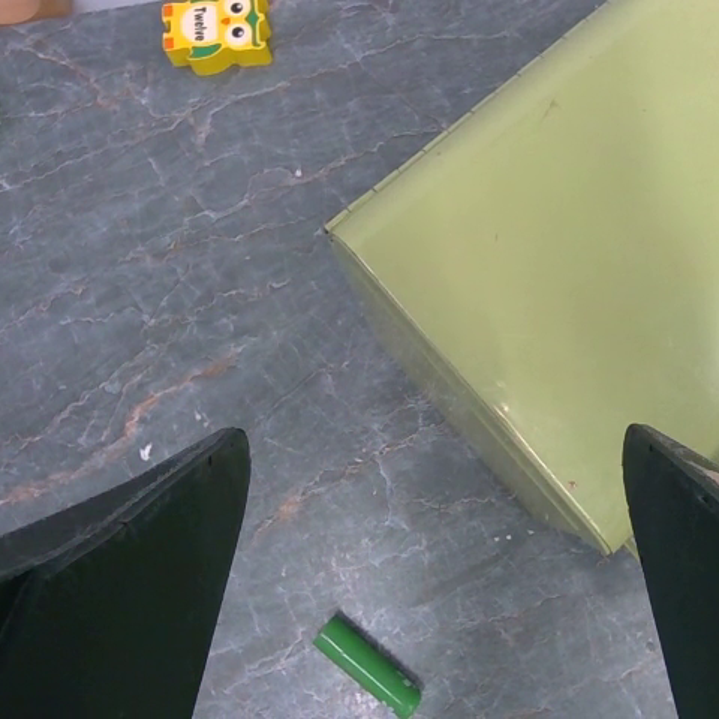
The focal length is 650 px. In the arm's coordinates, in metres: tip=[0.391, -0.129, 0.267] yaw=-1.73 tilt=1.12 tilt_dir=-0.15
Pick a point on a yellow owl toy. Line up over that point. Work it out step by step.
Yellow owl toy: pixel (217, 33)
Going straight down, the gripper lands at: (446, 488)
Error right in the image ≈ -0.150 m
Error up in the image ≈ 0.301 m
Image right, in the arm's axes = (cos(yaw), sin(yaw)) = (cos(-1.73), sin(-1.73)) = (-0.159, -0.987)
Image up, in the arm's axes = (-sin(yaw), cos(yaw)) = (0.987, -0.159)
Move = error right * image right + error up * image up = -0.150 * (-0.159, -0.987) + 0.301 * (0.987, -0.159) = (0.321, 0.100) m
New position = tip + move = (0.391, -0.129) + (0.321, 0.100) = (0.712, -0.029) m
Distance to move = sqrt(0.321^2 + 0.100^2) = 0.336 m
Lined up to begin with (within 0.02 m)? 0.336 >= 0.02, so no
